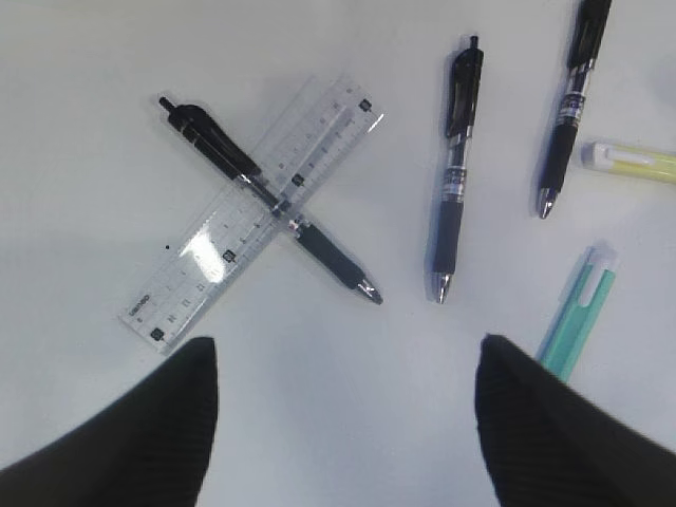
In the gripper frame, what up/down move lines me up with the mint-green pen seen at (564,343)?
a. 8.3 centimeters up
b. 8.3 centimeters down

b

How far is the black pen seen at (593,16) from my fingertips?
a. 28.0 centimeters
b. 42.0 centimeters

a

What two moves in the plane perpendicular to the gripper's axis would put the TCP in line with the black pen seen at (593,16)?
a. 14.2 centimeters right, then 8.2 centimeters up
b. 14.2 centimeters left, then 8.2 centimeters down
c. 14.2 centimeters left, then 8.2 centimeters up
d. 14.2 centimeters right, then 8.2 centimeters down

a

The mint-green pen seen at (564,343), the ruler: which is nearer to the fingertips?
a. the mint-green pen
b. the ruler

b

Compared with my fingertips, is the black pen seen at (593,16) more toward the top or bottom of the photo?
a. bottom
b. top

b

